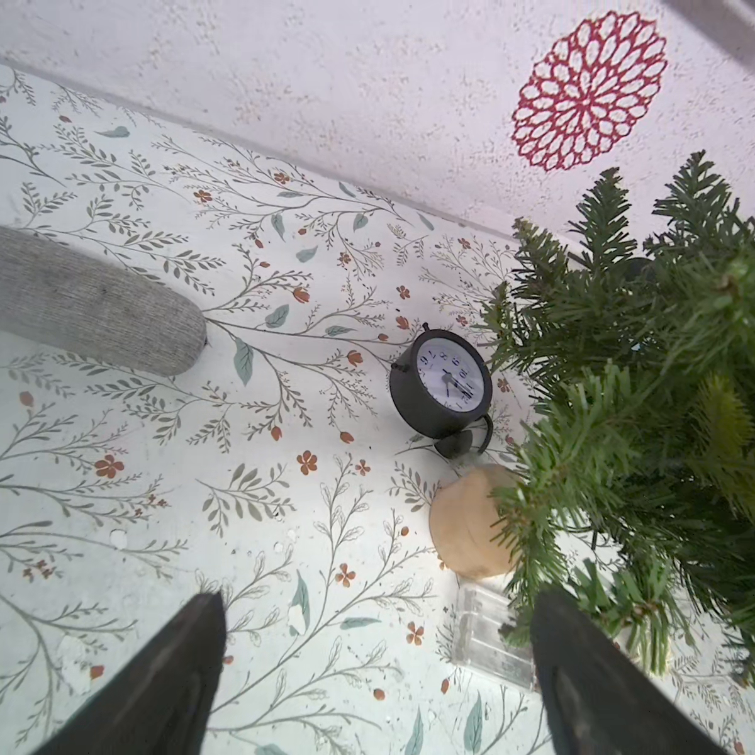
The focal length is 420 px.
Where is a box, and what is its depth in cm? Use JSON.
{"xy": [487, 636], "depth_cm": 31.4}
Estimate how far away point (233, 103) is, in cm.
45.3
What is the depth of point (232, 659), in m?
0.24
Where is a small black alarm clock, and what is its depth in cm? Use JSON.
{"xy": [443, 382], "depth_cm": 35.7}
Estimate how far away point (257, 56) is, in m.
0.42
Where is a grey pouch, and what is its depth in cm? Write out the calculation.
Position in the image: (56, 297)
Endpoints: (44, 344), (78, 251)
Span in the image = √((78 − 44)² + (344 − 251)²) = 99 px
Real span ≈ 6.1 cm
Distance = focal length × real span / span in the image = 420 × 6.1 / 99 = 25.9 cm
